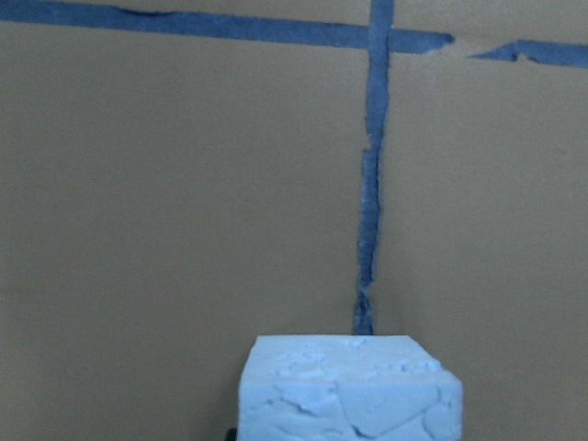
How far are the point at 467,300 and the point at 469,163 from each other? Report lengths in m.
0.059

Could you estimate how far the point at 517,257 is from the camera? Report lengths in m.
0.181

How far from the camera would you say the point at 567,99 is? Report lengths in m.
0.184

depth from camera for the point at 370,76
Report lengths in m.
0.182

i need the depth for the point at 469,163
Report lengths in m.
0.182

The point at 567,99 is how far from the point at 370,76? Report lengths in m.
0.087

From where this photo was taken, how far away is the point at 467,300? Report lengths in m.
0.180

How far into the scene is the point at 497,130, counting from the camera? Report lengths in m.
0.183

